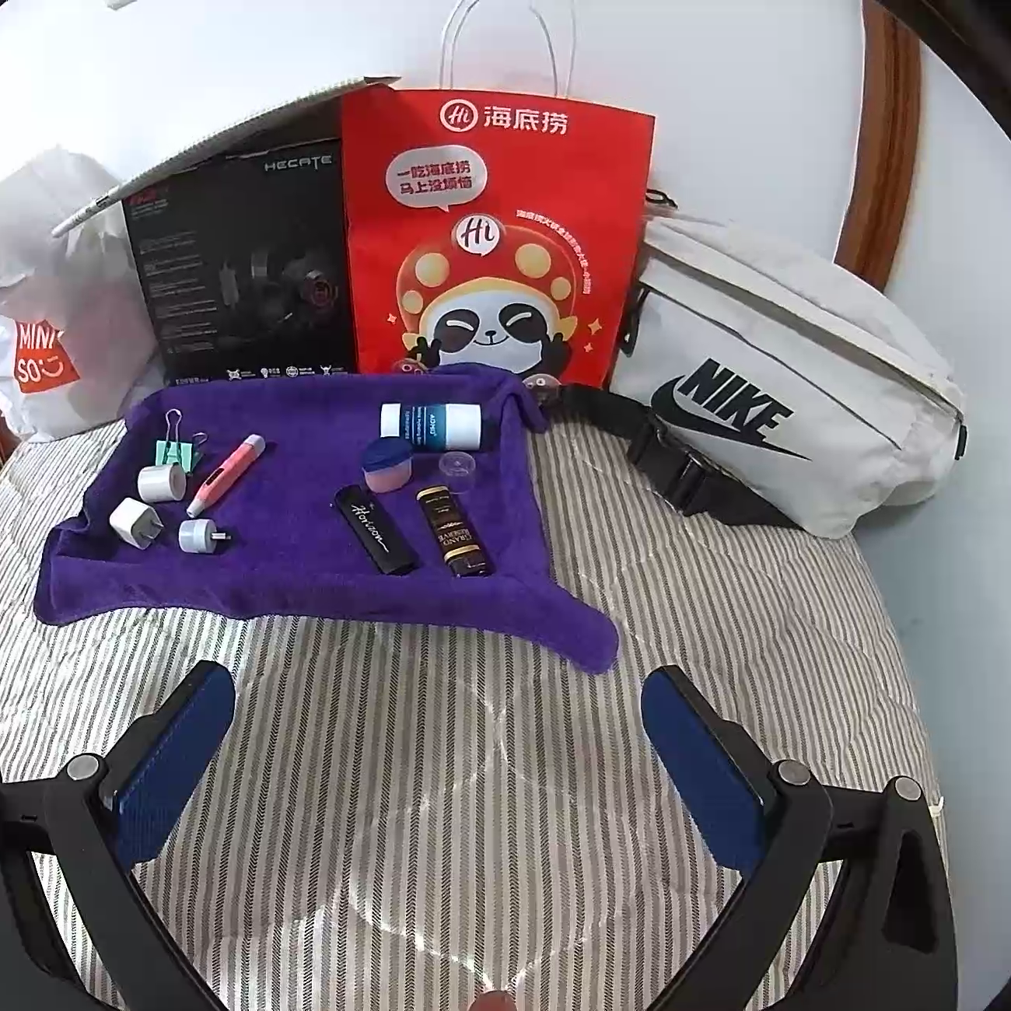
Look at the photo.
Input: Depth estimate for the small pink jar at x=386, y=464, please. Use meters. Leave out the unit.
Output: 0.319
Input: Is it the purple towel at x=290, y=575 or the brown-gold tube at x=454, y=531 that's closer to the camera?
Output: purple towel
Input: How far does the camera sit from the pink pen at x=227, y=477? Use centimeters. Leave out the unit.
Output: 33.6
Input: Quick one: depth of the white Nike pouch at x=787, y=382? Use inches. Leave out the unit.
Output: 10.9
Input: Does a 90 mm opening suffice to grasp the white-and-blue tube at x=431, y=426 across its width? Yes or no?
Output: Yes.
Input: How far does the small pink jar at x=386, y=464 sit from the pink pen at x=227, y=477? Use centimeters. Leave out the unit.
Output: 12.6
